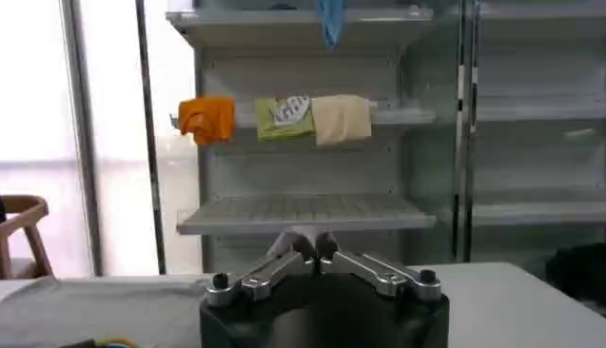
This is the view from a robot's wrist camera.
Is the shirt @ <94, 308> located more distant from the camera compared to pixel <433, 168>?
no
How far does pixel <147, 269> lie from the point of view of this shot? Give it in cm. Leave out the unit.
174
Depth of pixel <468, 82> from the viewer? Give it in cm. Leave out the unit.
92
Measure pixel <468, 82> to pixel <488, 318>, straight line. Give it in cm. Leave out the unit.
74
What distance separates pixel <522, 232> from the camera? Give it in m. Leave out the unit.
1.45
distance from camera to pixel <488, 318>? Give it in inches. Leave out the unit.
16
